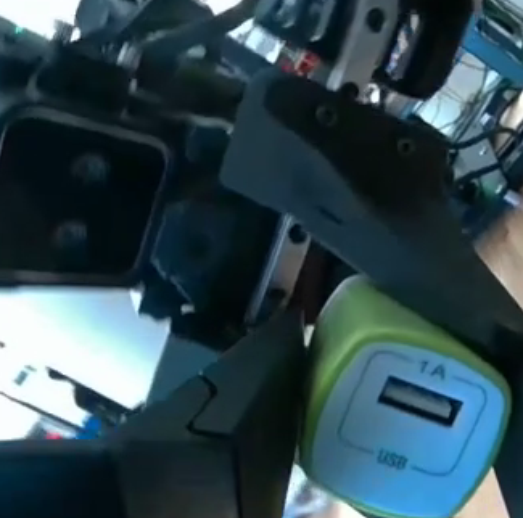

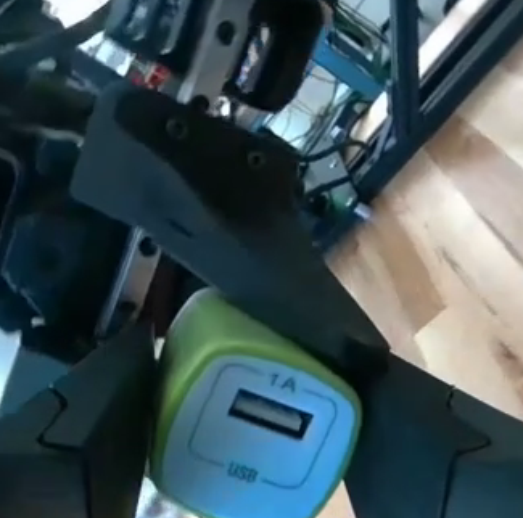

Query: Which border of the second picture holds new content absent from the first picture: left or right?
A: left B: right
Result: B
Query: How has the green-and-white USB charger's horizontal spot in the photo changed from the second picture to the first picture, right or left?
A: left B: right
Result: B
